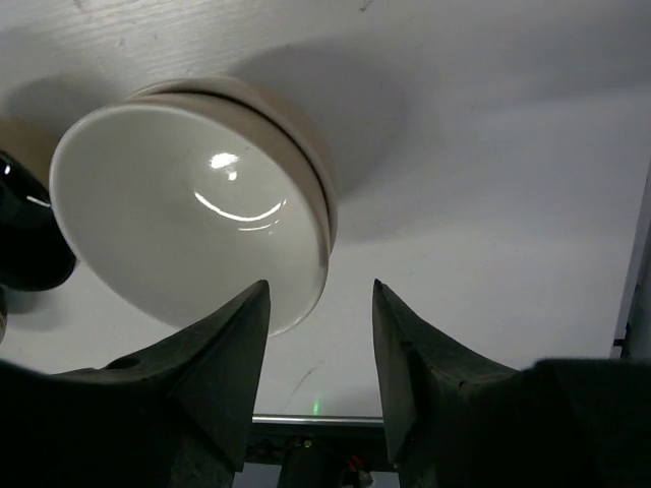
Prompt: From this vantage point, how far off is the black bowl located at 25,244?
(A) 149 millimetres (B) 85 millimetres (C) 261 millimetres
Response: C

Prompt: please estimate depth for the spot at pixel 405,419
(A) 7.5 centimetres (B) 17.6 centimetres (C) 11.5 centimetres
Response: A

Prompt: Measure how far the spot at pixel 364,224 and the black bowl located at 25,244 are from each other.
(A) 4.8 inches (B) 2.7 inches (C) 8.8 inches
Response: C

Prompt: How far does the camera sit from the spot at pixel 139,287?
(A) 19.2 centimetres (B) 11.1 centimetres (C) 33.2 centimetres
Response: A

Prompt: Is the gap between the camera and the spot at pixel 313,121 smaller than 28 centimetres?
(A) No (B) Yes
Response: B

